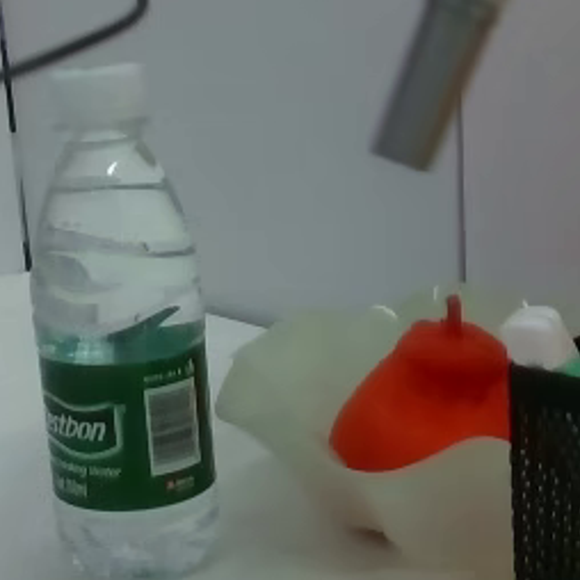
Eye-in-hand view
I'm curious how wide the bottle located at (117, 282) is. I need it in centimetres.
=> Maybe 5.7cm.
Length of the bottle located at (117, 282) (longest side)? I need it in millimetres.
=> I make the bottle located at (117, 282) about 176mm.
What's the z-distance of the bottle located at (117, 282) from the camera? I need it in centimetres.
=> Looks like 45.9cm.
